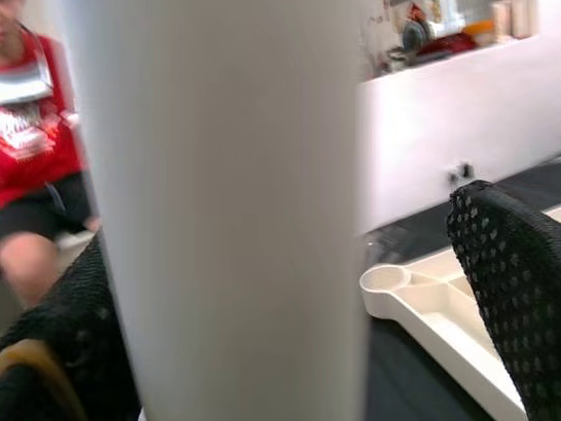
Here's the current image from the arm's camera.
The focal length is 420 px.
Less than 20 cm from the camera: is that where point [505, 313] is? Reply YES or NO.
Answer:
YES
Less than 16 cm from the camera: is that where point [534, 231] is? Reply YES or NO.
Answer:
YES
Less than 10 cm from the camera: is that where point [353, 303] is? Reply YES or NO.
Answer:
YES
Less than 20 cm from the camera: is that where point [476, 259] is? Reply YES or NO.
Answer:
YES
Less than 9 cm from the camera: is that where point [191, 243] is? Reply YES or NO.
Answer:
YES
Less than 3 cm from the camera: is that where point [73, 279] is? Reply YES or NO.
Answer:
NO
